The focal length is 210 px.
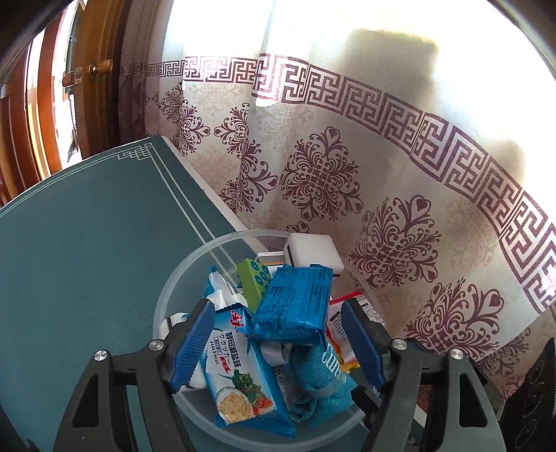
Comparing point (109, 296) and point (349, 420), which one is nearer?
point (349, 420)

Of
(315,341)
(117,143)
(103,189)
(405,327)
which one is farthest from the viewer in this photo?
(117,143)

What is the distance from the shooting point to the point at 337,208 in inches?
11.22

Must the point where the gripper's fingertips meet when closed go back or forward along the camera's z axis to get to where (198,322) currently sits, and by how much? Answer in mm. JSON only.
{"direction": "back", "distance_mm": 41}

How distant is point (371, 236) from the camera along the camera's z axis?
21.3 centimetres

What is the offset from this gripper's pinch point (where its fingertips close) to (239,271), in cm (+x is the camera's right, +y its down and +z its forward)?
(-3.5, -1.2, 5.3)

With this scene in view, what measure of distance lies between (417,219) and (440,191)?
1.37 inches

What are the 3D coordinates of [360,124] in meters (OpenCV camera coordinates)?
(0.091, -0.136, 0.205)

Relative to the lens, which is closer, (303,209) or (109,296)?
(109,296)

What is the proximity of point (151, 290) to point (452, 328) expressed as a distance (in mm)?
290

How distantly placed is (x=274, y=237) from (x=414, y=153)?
0.173 meters

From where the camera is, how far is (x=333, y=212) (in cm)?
29.4

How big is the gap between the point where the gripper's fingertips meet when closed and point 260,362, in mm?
42

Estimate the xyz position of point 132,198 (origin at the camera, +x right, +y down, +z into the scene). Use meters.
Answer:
(-0.226, -0.072, 0.268)

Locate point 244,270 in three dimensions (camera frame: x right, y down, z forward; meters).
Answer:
(-0.031, 0.022, 0.180)

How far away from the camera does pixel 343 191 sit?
0.265 m

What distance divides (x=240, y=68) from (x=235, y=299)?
1.160 ft

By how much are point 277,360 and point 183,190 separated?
11.16 inches

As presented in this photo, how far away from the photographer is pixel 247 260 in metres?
0.183

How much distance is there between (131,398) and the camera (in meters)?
0.119

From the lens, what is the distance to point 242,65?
0.261 metres

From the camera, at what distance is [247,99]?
1.031ft

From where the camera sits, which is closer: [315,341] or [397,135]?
[315,341]

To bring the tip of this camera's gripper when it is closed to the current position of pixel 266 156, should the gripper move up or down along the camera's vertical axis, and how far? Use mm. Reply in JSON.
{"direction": "up", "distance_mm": 129}

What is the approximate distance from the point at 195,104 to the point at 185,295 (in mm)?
318

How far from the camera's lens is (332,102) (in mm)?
207

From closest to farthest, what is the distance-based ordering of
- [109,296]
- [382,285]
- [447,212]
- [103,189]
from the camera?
[447,212] → [109,296] → [382,285] → [103,189]
